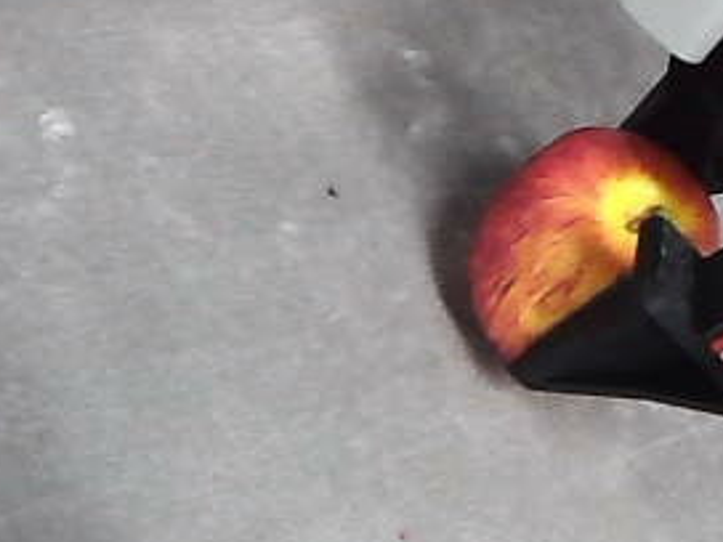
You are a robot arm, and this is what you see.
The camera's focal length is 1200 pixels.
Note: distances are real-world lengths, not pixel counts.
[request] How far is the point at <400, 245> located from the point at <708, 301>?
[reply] About 10.8 cm
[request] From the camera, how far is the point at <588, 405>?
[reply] About 37.7 cm
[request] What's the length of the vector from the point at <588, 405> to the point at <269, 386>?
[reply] About 10.4 cm
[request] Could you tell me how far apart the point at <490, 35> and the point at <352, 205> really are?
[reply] About 10.2 cm
